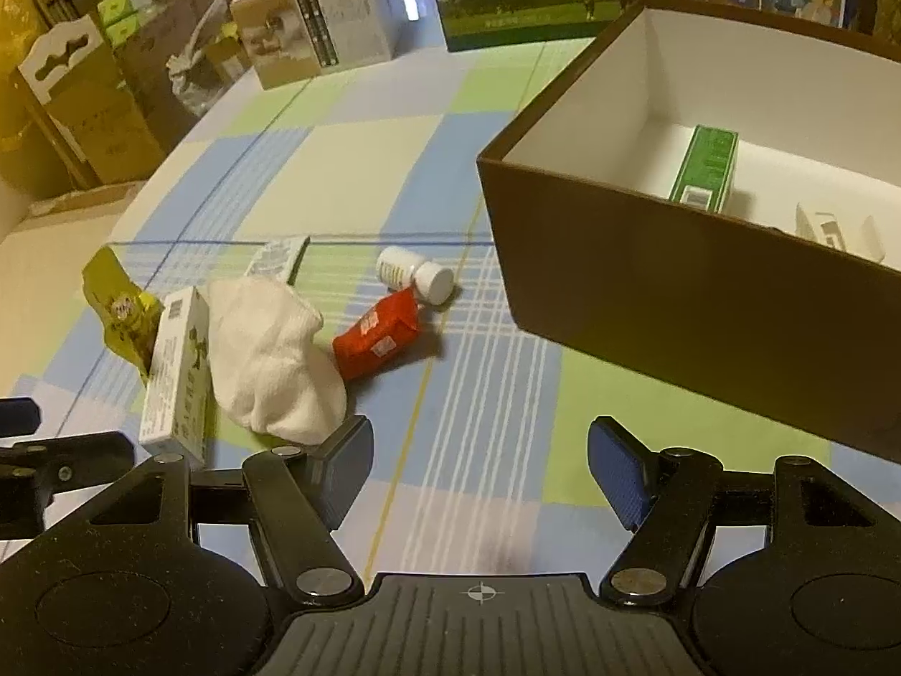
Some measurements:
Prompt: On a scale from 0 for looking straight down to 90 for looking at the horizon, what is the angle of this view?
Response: 39°

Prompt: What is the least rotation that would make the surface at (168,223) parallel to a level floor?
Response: 0°

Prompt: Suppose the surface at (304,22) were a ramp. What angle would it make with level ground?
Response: 89°

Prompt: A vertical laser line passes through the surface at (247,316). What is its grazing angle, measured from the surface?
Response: 66°

